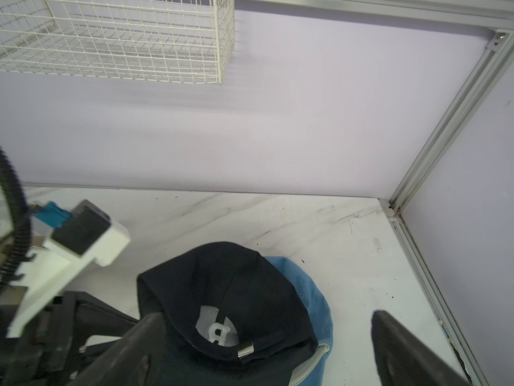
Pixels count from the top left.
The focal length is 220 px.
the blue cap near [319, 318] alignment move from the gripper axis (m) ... 0.09 to the right, 0.25 down
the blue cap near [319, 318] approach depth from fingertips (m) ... 0.19
